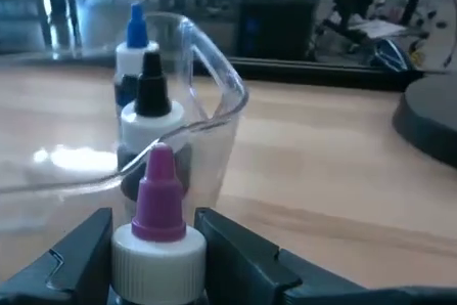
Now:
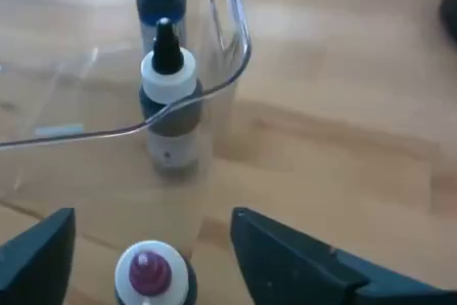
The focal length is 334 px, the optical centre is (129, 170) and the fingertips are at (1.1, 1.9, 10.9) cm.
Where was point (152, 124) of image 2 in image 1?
[131, 175]
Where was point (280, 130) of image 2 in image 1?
[275, 224]
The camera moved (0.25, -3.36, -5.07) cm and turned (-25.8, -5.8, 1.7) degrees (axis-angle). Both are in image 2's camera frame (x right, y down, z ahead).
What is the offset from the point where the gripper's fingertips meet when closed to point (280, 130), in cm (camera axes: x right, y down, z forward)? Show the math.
Same point in image 1: (275, 224)
Lens distortion: small
With the camera's turn undone = (275, 224) rotated by (25.8, 5.8, -1.7) degrees = (323, 64)
Shift in y = 64 − 130 = -66 px
Pixels from centre = 64 − 170 = -106 px
Depth = (focal length × move down − pixels from centre × move ahead) / shift = (334 × (-3.36) − (-106) × (-5.07)) / (-66) = (-1122.24 − 537.42) / (-66) = -1659.66 / (-66) = 25.1 cm
Right of the camera = (x − centre x) × depth / focal length = (280 − 129) × 25.1 / 334 = 11.3 cm
Down from the camera = (y − centre y) × depth / focal length = (130 − 170) × 25.1 / 334 = -3.0 cm
Offset = (right, down, depth) − fingertips = (11.3, -3.0, 25.1) − (1.1, 1.9, 10.9) = (10.2, -4.9, 14.2) cm
Between the fingers? no
